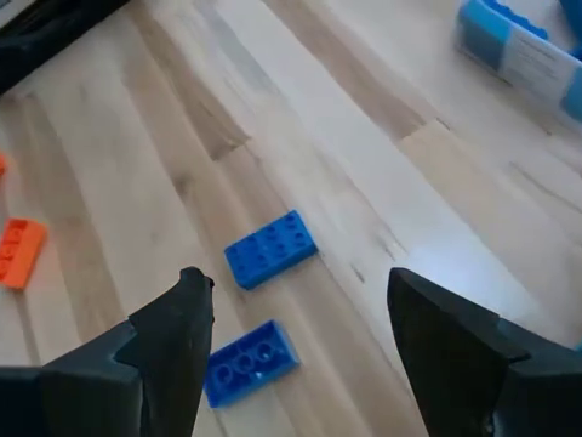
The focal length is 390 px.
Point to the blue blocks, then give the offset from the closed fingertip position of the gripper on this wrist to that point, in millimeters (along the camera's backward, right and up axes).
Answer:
(250, 359), offset (-158, -31, -77)

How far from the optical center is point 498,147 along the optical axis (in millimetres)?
297

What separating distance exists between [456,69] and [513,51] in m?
0.05

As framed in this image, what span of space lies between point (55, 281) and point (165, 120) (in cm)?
18.9

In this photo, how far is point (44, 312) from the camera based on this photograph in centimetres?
34.5

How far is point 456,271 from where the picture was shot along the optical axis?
273mm

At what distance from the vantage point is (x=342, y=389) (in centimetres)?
26.3

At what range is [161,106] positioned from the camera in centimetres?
40.2

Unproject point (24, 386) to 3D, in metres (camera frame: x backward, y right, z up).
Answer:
(-0.034, -0.025, -0.015)

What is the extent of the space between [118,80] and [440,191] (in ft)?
1.19

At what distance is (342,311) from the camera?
11.08 inches

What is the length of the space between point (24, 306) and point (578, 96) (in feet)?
1.55

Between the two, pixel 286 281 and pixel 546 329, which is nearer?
pixel 546 329

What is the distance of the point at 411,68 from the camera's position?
1.117ft

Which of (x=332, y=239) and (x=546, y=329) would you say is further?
(x=332, y=239)

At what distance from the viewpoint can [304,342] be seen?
0.28 meters

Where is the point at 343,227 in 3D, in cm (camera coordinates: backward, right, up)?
(-30.4, 3.9, -0.7)

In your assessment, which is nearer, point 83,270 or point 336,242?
point 336,242
